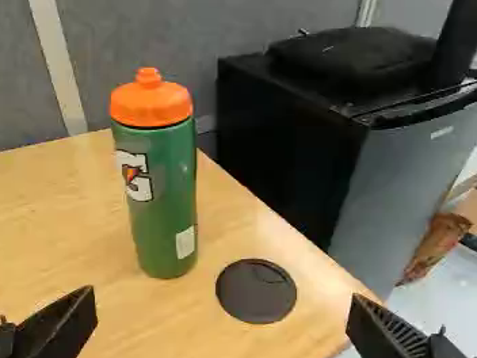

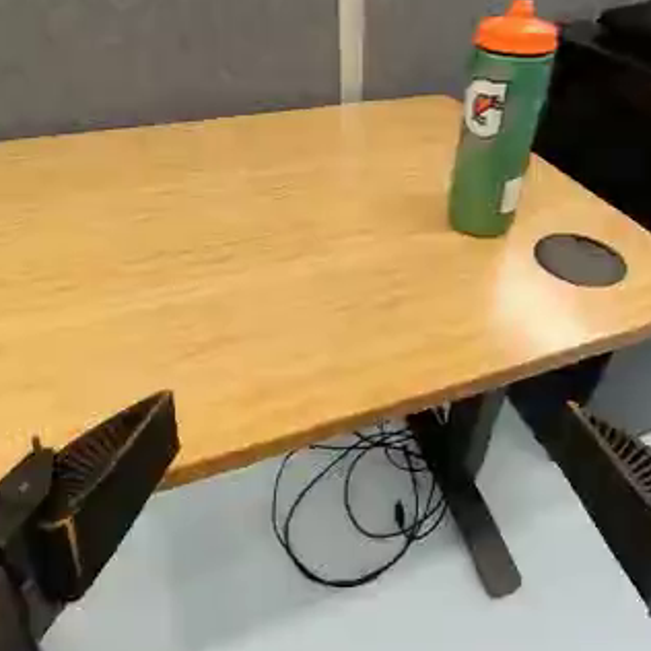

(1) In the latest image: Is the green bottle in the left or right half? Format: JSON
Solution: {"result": "right"}
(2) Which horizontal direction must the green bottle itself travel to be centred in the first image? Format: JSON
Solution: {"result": "right"}
